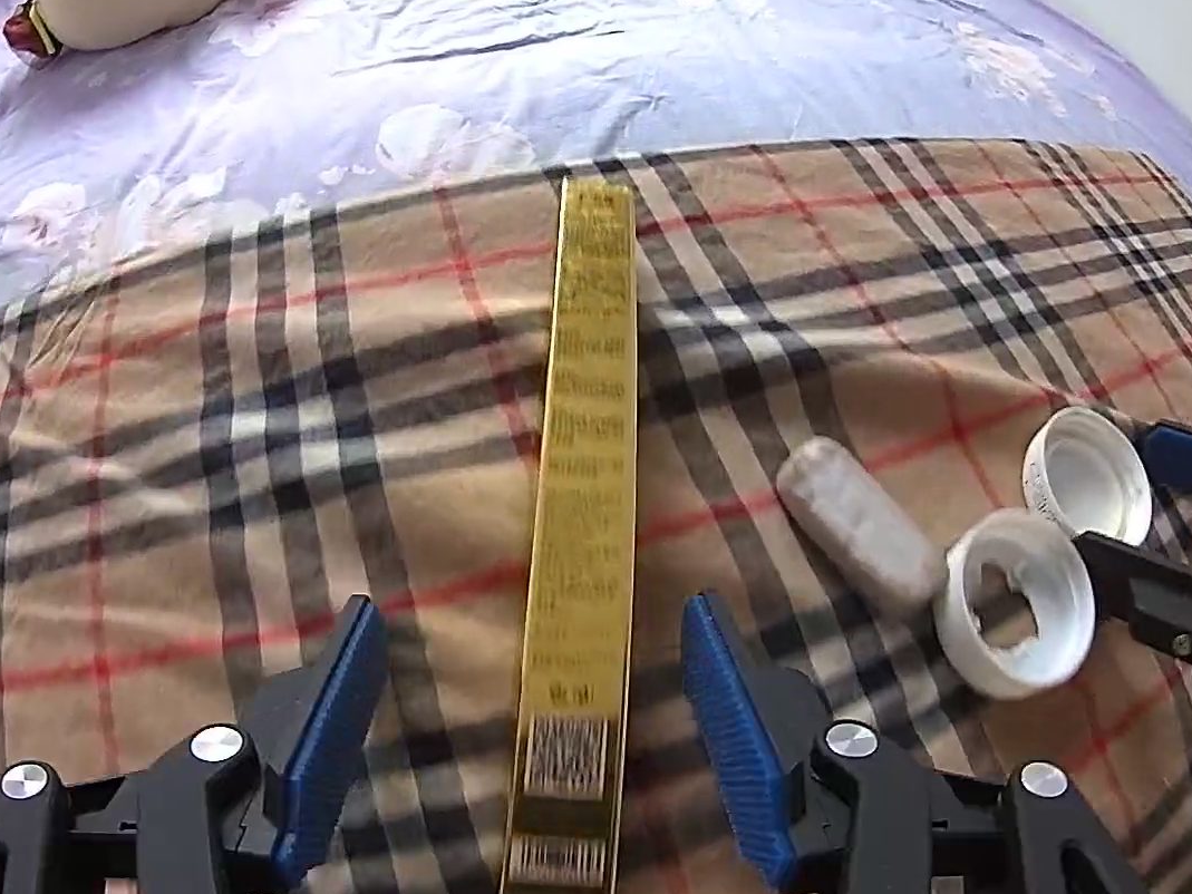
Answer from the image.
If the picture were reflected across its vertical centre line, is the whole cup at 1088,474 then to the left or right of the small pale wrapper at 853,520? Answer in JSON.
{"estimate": "left"}
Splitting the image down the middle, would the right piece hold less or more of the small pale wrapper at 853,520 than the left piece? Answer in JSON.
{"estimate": "more"}
